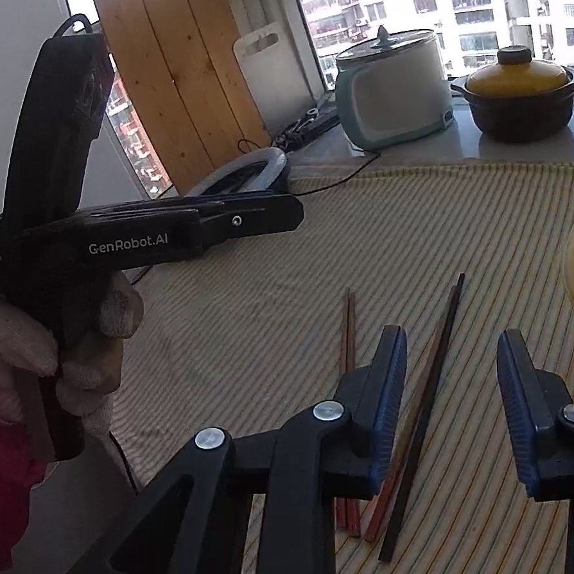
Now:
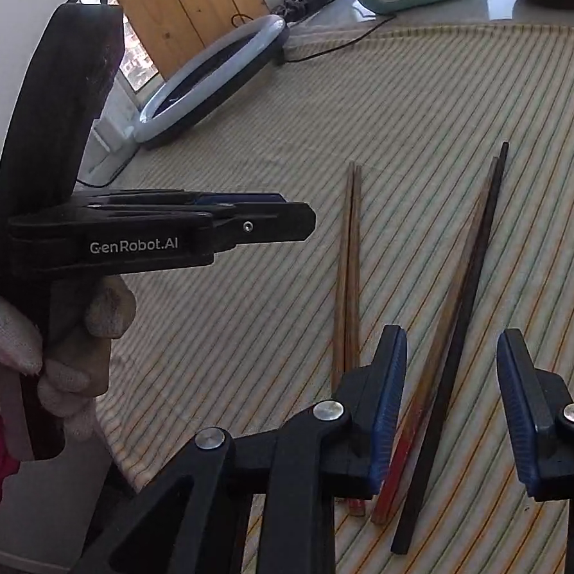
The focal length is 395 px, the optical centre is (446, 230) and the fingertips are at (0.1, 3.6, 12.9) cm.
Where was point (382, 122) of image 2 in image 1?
[370, 255]
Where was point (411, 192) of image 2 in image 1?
[391, 314]
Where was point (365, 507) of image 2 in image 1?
[360, 528]
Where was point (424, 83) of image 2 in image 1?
[403, 221]
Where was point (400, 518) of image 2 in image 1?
[385, 537]
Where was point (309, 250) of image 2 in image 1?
[316, 356]
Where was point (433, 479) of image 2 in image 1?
[408, 509]
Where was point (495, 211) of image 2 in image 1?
[452, 327]
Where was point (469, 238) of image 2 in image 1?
[433, 347]
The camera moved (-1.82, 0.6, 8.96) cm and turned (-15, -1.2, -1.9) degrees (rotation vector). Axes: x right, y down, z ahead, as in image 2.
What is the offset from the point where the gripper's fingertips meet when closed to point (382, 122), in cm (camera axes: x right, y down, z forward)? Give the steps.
Match in image 1: (370, 255)
Lens distortion: too large to triangulate
Depth by eye ≈ 30.6 cm
Right of the camera ≈ -5.1 cm
Down from the camera ≈ -8.7 cm
From the fingertips = (right, down, depth) - fingertips = (-5.1, -8.7, 30.6) - (0.1, 3.6, 12.9) = (-5.2, -12.3, 17.7) cm
Is that point where the fingertips would close? no
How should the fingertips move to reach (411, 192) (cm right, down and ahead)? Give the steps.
Match in image 1: (391, 314)
Lens distortion: too large to triangulate
Depth by eye ≈ 25.3 cm
Right of the camera = (x - centre x) * depth / focal length = (411 - 446) * 25.3 / 395 = -2.2 cm
Down from the camera = (y - centre y) * depth / focal length = (192 - 230) * 25.3 / 395 = -2.4 cm
From the fingertips = (right, down, depth) - fingertips = (-2.2, -2.4, 25.3) - (0.1, 3.6, 12.9) = (-2.3, -6.0, 12.4) cm
Is that point where the fingertips would close? no
